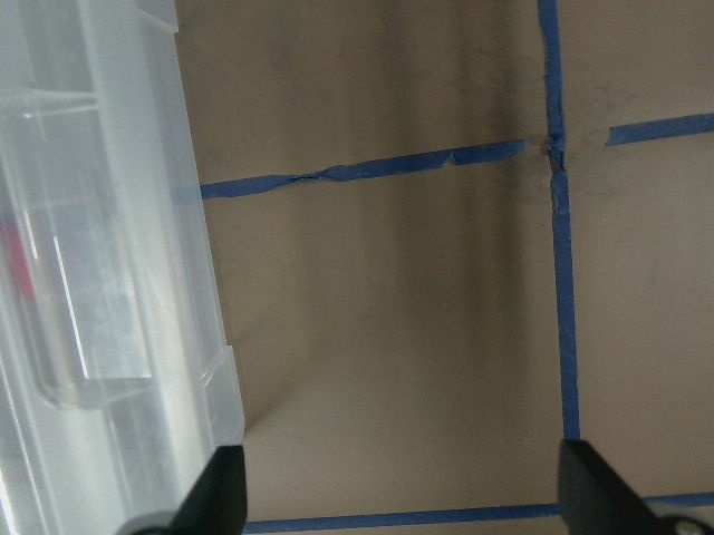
Give me the depth of the spot at [655, 193]. Answer in centimetres. A rough figure will do. Number only.
29
Give me the depth of the spot at [336, 162]. Answer in centimetres. A rough figure will do. Number only.
31
Give me the depth of the spot at [356, 161]. Answer in centimetres. A rough figure will do. Number only.
31
Give me the depth of the spot at [305, 465]. Answer in centimetres. A rough figure will do. Number only.
36
Give me the depth of the spot at [652, 429]. Answer in centimetres. A rough figure will do. Number only.
33
